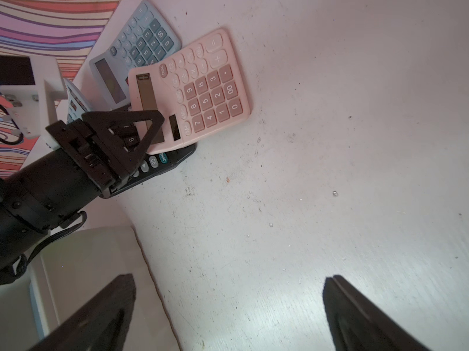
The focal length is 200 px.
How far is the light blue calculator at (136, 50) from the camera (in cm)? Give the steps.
Real span ~ 15.4 cm
Endpoints: (100, 90), (165, 20)
Apparent span = sqrt((165 - 100)**2 + (90 - 20)**2) = 96 px
Depth = focal length * real span / apparent span = 200 * 15.4 / 96 = 32.1 cm
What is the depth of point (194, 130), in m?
0.259
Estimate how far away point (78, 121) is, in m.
0.193
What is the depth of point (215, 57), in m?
0.265
